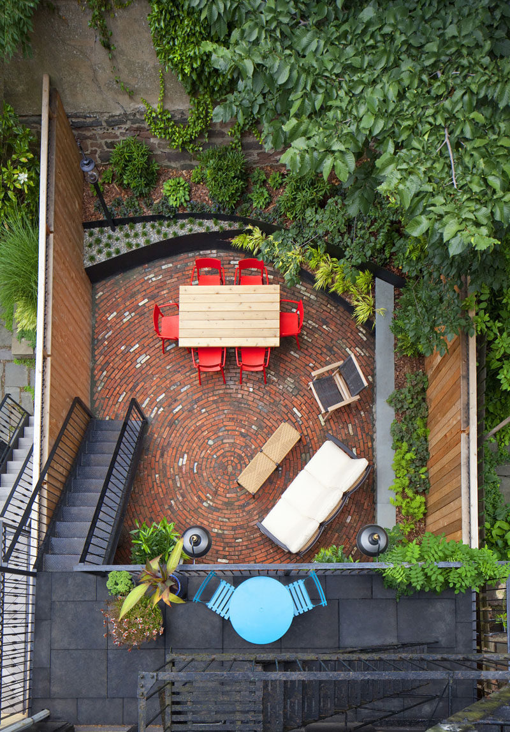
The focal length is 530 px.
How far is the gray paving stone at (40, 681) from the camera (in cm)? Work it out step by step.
Edge pixels: (41, 666), (40, 699)
Physical size: about 37.2 cm
Size in the image = sqrt((41 - 40)^2 + (699 - 666)^2) = 33 px
Distance = focal length * physical size / size in the image = 530 * 37.2 / 33 = 597.5 cm
